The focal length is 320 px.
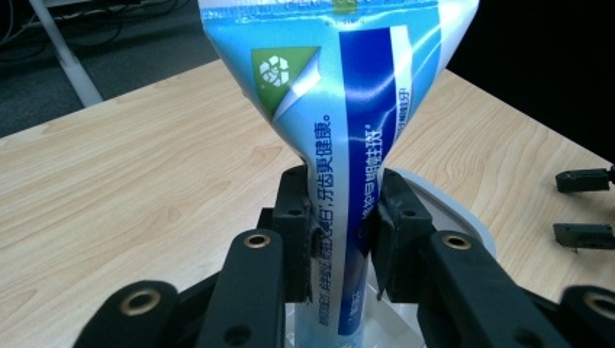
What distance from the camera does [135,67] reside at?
1363 millimetres

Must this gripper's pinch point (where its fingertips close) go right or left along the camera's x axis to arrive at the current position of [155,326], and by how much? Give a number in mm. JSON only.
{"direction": "left", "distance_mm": 35}

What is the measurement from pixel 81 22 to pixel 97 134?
1.666m

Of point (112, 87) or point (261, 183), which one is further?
point (112, 87)

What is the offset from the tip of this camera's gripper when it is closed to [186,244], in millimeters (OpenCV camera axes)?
(-109, 50, 144)

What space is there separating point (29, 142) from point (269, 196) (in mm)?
239

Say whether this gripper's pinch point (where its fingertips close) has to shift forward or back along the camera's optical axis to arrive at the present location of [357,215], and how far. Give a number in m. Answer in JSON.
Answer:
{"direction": "back", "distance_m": 0.031}

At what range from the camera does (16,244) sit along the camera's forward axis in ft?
0.800

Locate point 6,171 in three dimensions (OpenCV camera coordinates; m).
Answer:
(-0.271, -0.002, 0.282)

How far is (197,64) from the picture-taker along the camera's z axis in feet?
4.681

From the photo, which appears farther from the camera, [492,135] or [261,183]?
[492,135]

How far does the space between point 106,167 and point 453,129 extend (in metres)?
0.378

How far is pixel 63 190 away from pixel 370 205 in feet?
0.993

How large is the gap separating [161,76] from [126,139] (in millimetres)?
1185

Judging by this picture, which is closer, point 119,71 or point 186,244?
point 186,244

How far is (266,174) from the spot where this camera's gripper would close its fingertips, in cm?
20.2

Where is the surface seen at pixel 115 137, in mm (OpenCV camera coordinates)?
(-196, -38, 319)

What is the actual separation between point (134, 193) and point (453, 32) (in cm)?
28.8

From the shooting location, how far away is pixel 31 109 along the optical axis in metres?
1.158

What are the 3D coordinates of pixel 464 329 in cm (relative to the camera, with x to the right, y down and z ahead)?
(2.7, 2.6, 5.3)

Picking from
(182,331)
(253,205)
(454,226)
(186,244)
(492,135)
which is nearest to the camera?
(182,331)

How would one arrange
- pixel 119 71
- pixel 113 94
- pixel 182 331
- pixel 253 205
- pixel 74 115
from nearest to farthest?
pixel 182 331, pixel 253 205, pixel 74 115, pixel 113 94, pixel 119 71

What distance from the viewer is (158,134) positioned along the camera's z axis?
327 mm

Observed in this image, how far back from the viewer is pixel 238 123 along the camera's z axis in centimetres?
34.8

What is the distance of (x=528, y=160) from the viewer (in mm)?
362

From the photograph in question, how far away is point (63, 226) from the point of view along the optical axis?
256 mm

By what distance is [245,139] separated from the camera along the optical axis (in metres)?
0.335
